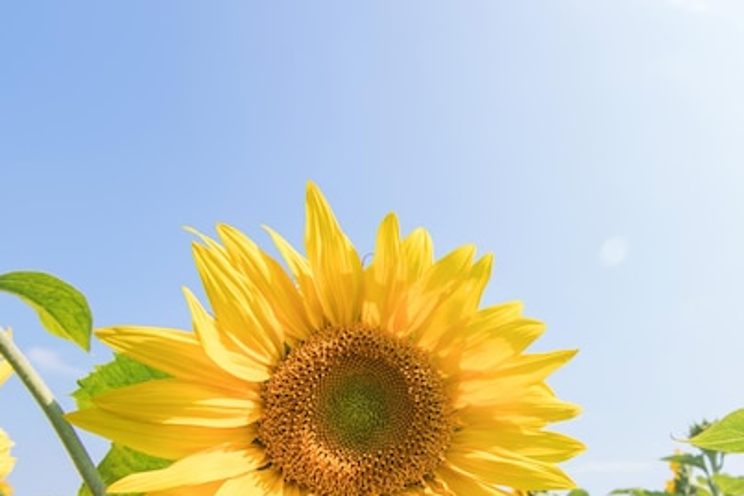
Q1. What's the depth to pixel [490, 349]?
A1. 50.6 centimetres.

Q2. What depth would a depth sensor at the camera report for the sunflower at [338, 421]?
A2. About 52.0 centimetres.

Q3. What's the distance from my viewpoint to the sunflower center disc at [355, 415]?
A3. Somewhere near 53.3 centimetres.

Q4. Please give distance of pixel [521, 472] from the sunflower center disc at [355, 415].
A4. roughly 8.4 centimetres

Q5. How far is it from the sunflower at [338, 421] over to pixel [252, 336]?
A5. Looks like 5.7 centimetres.

Q6. How much is the distance from pixel [257, 389] to pixel [490, 349]?
A6. The distance is about 9.4 centimetres.

Q7. Quick one: depth of pixel [521, 472]?
A7. 49.4 centimetres from the camera.

Q8. How far is pixel [257, 389] from me, looking through this camera?
A8. The depth is 49.4 centimetres.

